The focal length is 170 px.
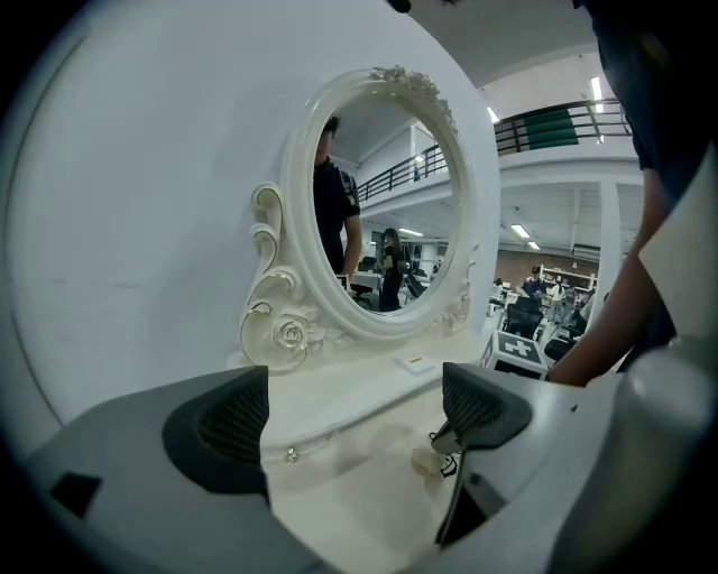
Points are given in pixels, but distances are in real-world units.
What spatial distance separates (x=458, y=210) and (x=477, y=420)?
57.8 centimetres

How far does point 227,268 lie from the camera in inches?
8.93

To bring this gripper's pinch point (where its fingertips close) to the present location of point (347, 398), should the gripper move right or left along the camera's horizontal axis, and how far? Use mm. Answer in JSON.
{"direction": "left", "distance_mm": 27}

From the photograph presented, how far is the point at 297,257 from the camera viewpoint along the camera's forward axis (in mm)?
254

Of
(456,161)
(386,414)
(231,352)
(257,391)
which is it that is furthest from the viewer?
(456,161)

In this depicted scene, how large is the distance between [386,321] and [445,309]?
0.789ft

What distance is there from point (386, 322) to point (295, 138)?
390 mm

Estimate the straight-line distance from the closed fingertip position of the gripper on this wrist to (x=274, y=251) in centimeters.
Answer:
21.7

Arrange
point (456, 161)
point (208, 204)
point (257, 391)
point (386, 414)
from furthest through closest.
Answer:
1. point (456, 161)
2. point (386, 414)
3. point (208, 204)
4. point (257, 391)

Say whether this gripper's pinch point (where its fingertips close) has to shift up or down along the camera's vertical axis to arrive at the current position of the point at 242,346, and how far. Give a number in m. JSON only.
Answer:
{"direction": "down", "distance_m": 0.050}

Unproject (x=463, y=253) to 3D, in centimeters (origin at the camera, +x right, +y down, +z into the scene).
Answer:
(33.3, -9.8, 48.2)

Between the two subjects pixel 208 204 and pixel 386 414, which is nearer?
pixel 208 204

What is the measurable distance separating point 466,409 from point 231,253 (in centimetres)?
32.2

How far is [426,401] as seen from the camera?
35.7 centimetres

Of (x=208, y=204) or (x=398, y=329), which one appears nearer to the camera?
(x=208, y=204)

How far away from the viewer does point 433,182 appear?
2945 millimetres

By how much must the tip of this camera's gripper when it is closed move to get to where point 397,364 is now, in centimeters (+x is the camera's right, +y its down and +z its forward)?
(8.3, 13.2, 25.6)

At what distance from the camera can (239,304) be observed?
24.1 cm

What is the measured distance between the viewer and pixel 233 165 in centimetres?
19.7

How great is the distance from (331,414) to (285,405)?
7.4 centimetres

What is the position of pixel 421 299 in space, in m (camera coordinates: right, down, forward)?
(0.183, 0.044, 0.477)

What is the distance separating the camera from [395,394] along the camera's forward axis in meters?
0.275

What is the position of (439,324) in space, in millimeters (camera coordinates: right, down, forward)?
(247, 122, 485)

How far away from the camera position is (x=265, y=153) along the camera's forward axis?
21.2cm

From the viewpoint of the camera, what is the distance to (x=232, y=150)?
0.190 meters

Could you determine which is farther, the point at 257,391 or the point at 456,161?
the point at 456,161

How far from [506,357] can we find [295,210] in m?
0.326
